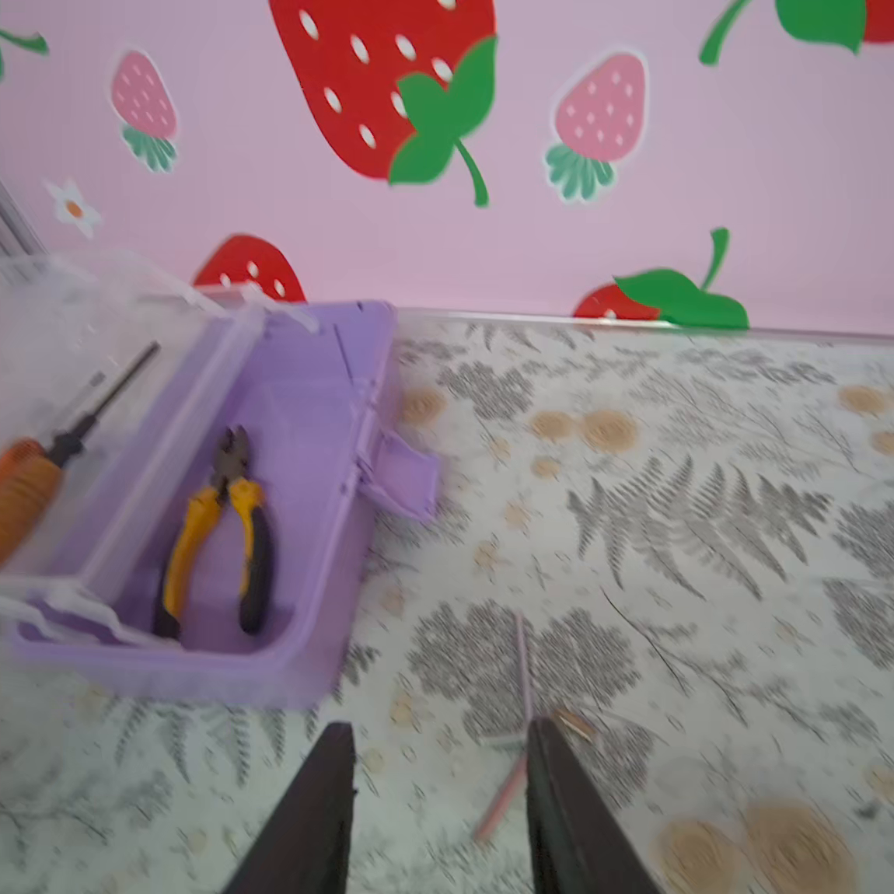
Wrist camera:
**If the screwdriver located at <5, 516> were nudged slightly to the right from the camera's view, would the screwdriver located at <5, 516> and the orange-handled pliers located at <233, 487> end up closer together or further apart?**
closer together

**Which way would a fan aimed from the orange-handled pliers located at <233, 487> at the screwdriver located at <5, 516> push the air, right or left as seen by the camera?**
left

